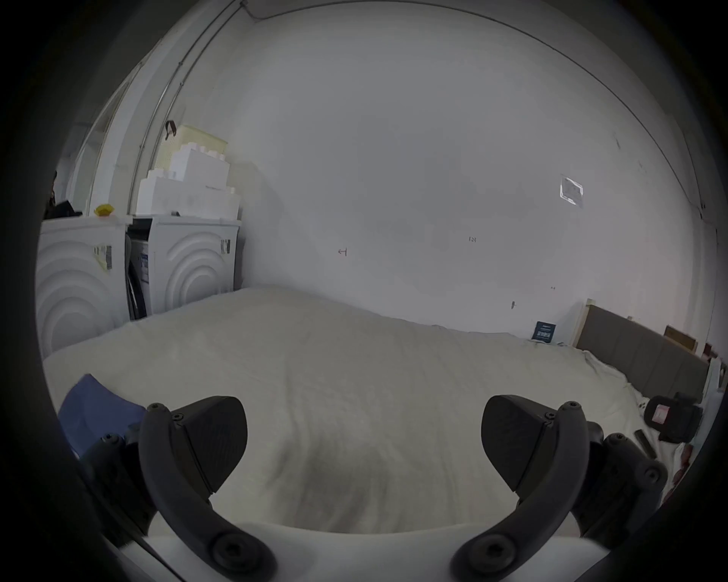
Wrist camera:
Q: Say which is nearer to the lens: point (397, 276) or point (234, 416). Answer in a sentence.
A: Point (234, 416) is closer.
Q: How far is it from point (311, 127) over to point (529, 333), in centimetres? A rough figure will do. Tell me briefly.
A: Close to 176 centimetres.
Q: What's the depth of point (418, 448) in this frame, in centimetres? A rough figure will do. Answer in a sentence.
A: It's roughly 31 centimetres from the lens.
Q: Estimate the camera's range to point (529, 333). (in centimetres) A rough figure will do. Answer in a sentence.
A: The depth is 103 centimetres.
